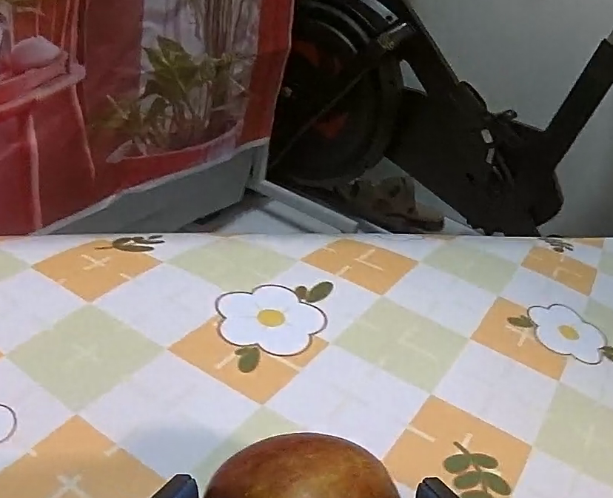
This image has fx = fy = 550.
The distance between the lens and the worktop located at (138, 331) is 25.5cm.
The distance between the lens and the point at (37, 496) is 16.9cm.
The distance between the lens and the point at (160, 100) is 92.6cm.
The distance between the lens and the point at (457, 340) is 28.5cm.
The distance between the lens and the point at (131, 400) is 21.7cm.
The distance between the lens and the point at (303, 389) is 23.8cm.
